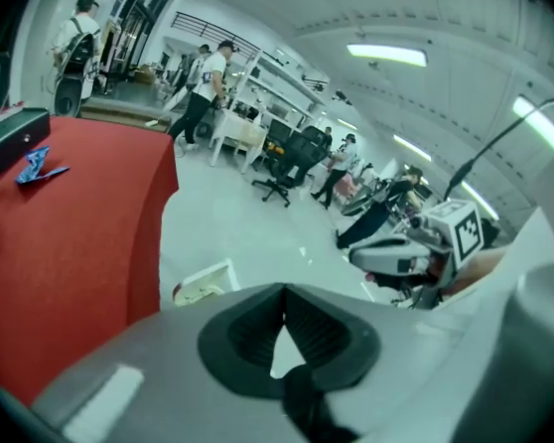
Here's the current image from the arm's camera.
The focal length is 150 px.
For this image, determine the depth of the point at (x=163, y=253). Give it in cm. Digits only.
87.7
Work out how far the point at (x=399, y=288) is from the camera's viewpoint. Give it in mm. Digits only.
190
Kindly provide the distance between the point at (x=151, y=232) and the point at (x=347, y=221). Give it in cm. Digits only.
353.3
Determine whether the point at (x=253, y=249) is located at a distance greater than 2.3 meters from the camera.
No.
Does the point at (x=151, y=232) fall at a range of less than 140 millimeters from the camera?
No.
